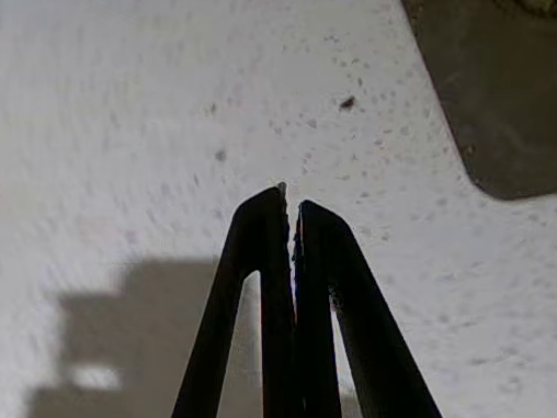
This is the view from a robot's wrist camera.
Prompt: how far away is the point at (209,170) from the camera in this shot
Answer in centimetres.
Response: About 27.0 centimetres

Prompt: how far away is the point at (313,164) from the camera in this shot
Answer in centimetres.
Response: About 27.7 centimetres

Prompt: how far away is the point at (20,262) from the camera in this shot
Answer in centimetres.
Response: About 24.4 centimetres

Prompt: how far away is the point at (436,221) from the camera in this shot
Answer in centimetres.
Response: About 27.4 centimetres

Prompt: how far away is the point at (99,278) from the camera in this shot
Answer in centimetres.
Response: About 24.6 centimetres

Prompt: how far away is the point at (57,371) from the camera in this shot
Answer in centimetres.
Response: About 23.0 centimetres

